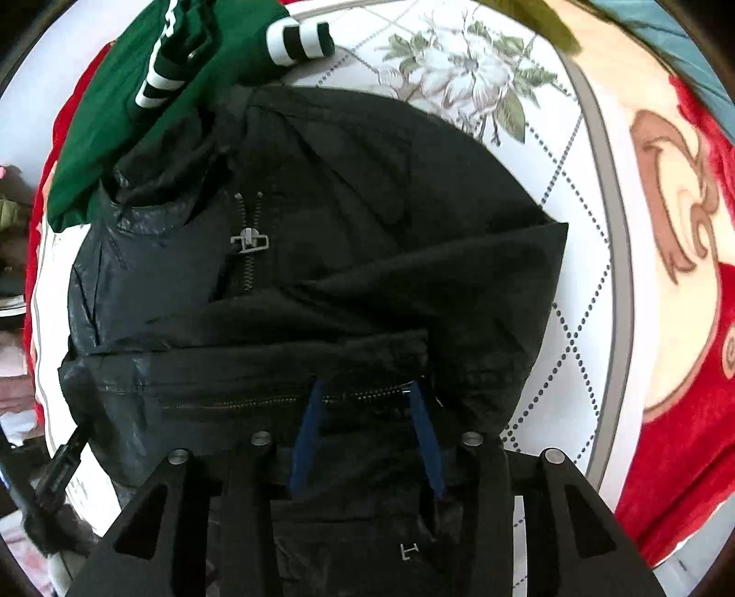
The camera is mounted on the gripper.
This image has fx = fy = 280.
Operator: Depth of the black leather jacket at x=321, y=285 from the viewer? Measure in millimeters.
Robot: 113 mm
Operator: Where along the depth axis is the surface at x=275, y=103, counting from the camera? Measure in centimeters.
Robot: 12 cm
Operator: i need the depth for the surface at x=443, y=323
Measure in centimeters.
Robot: 11 cm
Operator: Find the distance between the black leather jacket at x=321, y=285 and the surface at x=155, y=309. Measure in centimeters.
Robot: 12 cm
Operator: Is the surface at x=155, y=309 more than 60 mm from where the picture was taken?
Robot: yep
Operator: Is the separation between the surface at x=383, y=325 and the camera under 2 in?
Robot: nope
